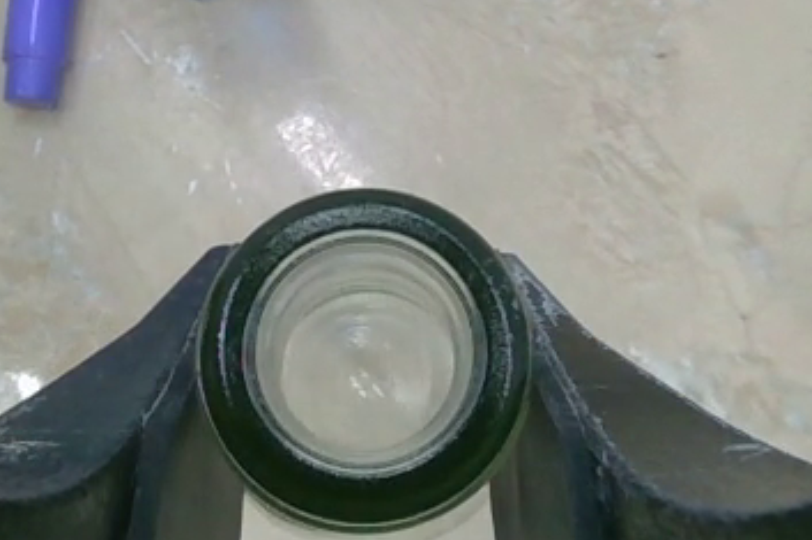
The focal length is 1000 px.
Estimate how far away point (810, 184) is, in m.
0.506
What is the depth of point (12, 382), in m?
0.480
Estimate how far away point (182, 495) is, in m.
0.082
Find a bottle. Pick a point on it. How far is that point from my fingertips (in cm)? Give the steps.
Where the fingertips would meet: pixel (364, 326), depth ≈ 14.8 cm
Bottle: pixel (362, 336), depth ≈ 10.7 cm
Ahead = object depth − fingertip depth = 10.7 − 14.8 = -4.1 cm
Right of the fingertips ≈ 0.0 cm
Down from the fingertips ≈ -0.6 cm
Total distance = √(ahead² + right² + down²) = √((-4.1)² + 0.0² + (-0.6)²) = 4.1 cm
